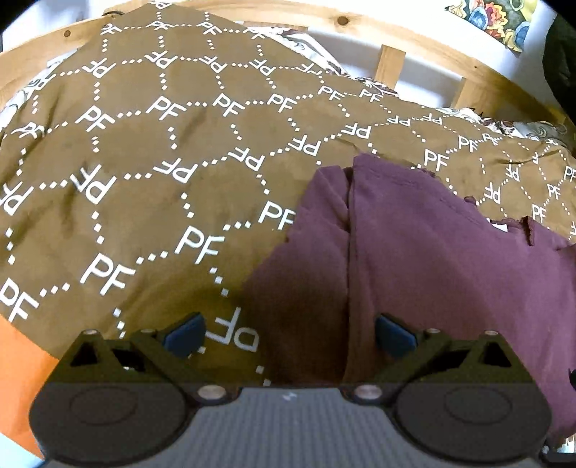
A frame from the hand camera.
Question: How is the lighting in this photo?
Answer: Bright, with some soft shadows

Question: Could you check if pixel x=418, y=251 is closer to the camera than 4 in? Write 1 for yes and 0 for no.
Answer: 0

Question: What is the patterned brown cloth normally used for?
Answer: It is normally used to cover a bed and keep a person warm.

Question: 2.4 in: is pixel x=94, y=244 farther than that from the camera? Write 1 for yes and 0 for no.
Answer: 1

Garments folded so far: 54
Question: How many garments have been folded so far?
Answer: 54 garments

Question: Give the depth of the brown blanket seen at x=144, y=162 relative to the camera.
Answer: 7.4 in

Question: Which would the camera see as farther away: pixel x=126, y=325 or pixel x=128, y=115?
Answer: Pixel x=128, y=115

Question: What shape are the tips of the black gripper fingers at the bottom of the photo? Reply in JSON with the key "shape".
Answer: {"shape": "round"}

